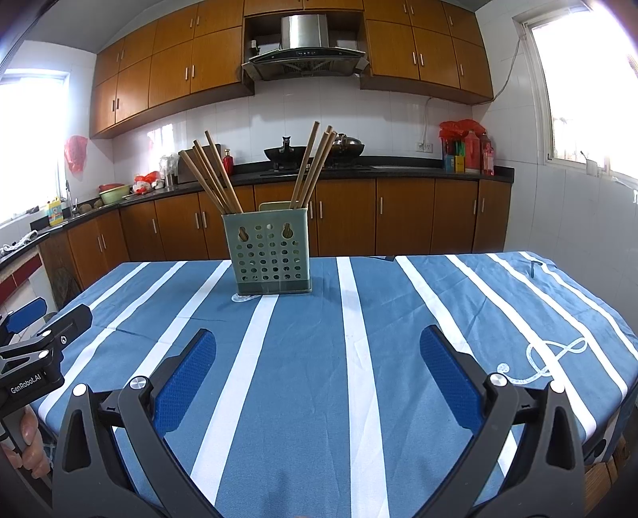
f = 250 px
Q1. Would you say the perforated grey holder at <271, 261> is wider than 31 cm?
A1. No

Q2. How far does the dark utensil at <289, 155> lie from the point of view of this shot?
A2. Roughly 154.6 cm

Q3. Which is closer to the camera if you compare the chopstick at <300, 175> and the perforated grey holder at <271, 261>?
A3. The chopstick

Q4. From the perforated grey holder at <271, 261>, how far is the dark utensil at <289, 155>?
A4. Roughly 135.5 cm

